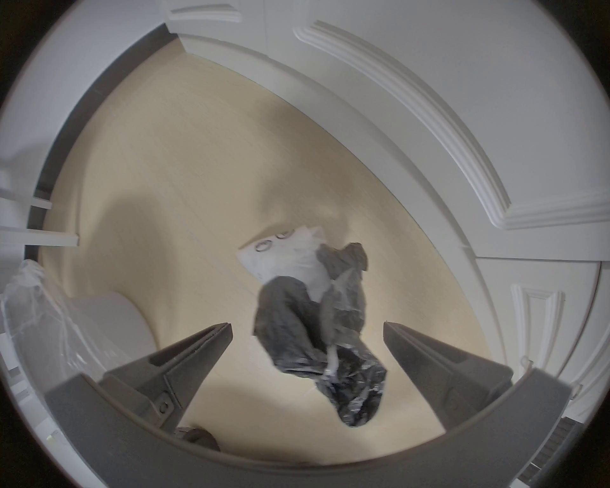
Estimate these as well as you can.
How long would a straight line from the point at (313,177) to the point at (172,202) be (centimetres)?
22.9 centimetres

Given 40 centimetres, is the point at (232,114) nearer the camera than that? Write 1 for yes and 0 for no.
1

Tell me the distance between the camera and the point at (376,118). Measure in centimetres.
14.4 centimetres

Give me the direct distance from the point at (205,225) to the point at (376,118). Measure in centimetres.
26.3 centimetres

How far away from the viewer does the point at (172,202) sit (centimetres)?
21.5 centimetres

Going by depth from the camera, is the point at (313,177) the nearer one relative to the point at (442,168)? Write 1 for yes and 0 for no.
0

